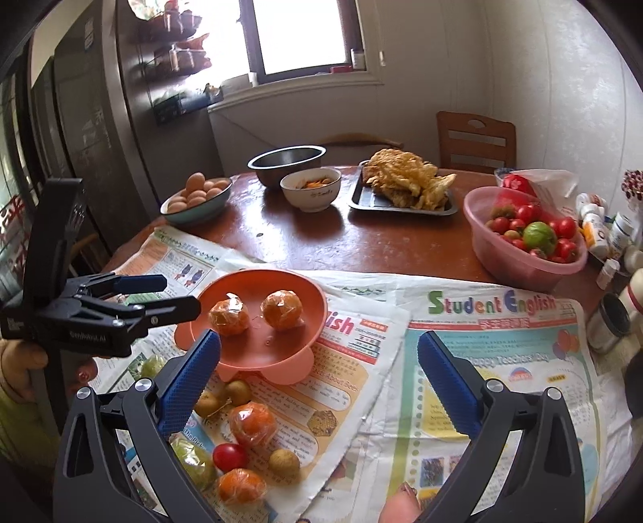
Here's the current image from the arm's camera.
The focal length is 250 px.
(1) Which is closest to the camera between pixel (497, 192) and pixel (278, 95)?
[a] pixel (497, 192) [b] pixel (278, 95)
Solution: [a] pixel (497, 192)
(2) Which is farther away in this picture, pixel (443, 301) or pixel (281, 133)?
[a] pixel (281, 133) [b] pixel (443, 301)
Solution: [a] pixel (281, 133)
(3) Can you tell how far pixel (146, 152) is from the camera?
[a] 69.9 centimetres [b] 44.7 centimetres
Solution: [a] 69.9 centimetres
(4) Straight-line distance, pixel (497, 192) to pixel (443, 301)?
[a] 15.2 centimetres [b] 23.7 centimetres
Solution: [b] 23.7 centimetres
(5) How far is pixel (188, 447) from me, looking through this camera?
[a] 15.2 centimetres [b] 31.1 centimetres
Solution: [a] 15.2 centimetres
(6) how far away is pixel (354, 355) from the camera in this shot
[a] 44.6 centimetres [b] 11.5 centimetres [c] 5.8 centimetres [d] 22.6 centimetres
Solution: [d] 22.6 centimetres
